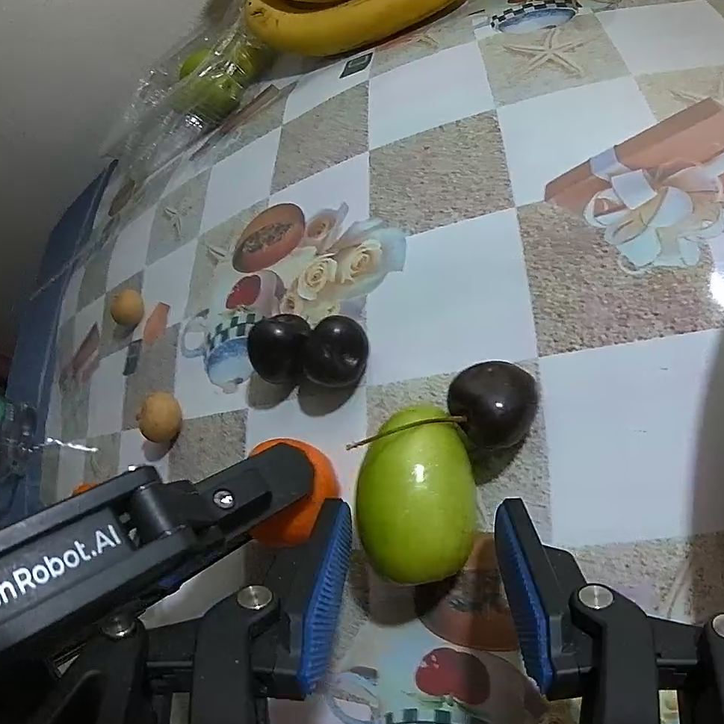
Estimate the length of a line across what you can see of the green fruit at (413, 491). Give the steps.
Real size ≈ 4.4 cm
Endpoints: (401, 431), (431, 581)
Apparent size = √((431 − 401)² + (581 − 431)²) = 153 px
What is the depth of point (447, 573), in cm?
12.5
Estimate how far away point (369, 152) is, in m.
0.21
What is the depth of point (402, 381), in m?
0.17
